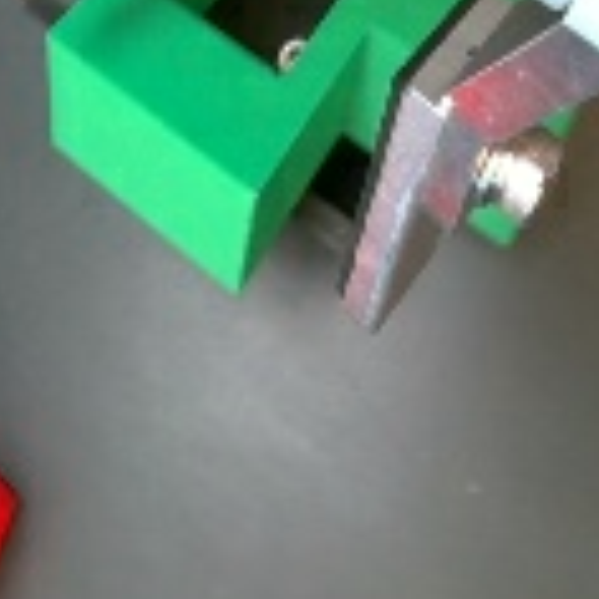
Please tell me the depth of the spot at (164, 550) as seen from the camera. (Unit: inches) 11.0
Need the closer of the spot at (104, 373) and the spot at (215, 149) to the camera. spot at (215, 149)
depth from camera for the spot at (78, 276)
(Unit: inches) 11.2
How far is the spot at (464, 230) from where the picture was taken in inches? 10.4
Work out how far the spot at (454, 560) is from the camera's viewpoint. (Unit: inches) 10.4
